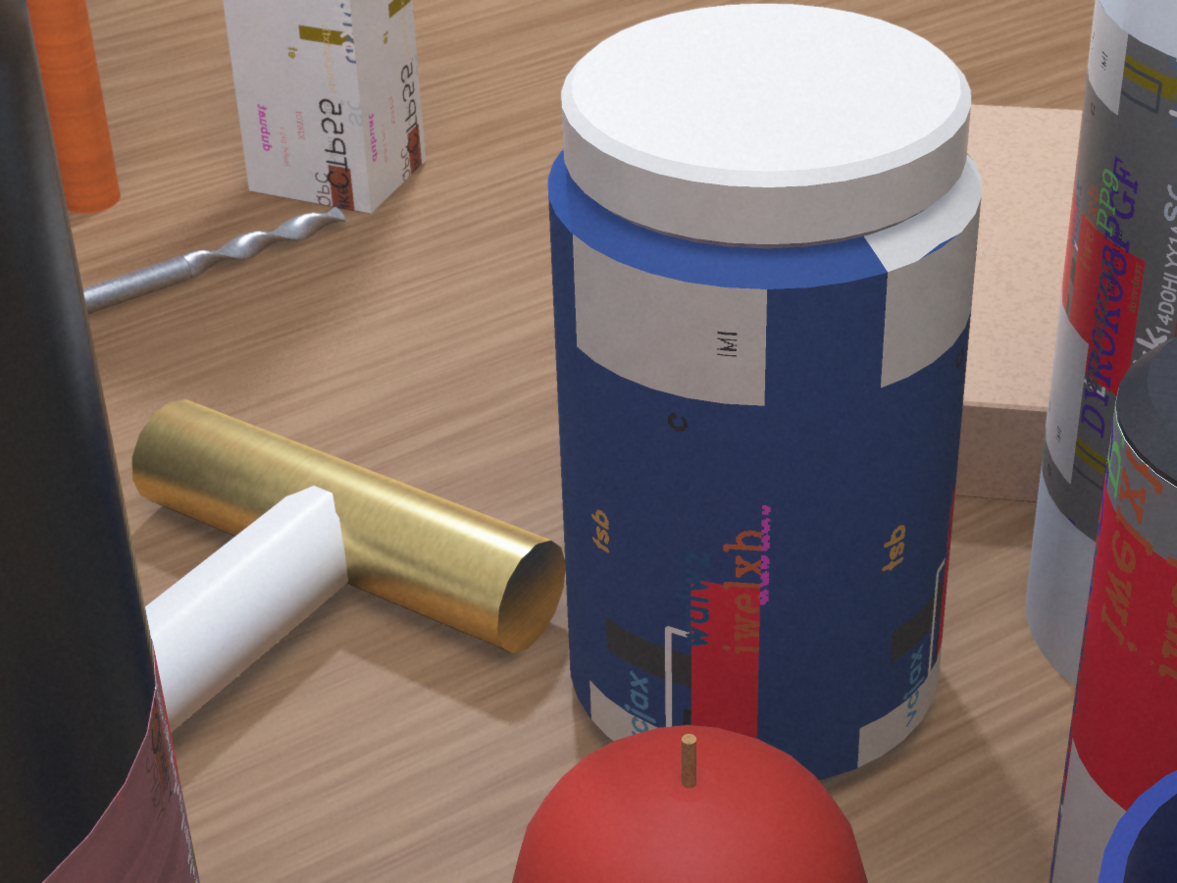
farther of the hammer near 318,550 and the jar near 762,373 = The hammer
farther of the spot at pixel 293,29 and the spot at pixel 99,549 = The spot at pixel 293,29
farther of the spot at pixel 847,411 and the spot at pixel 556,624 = The spot at pixel 556,624
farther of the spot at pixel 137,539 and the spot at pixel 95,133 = The spot at pixel 95,133
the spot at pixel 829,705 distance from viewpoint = 41 cm
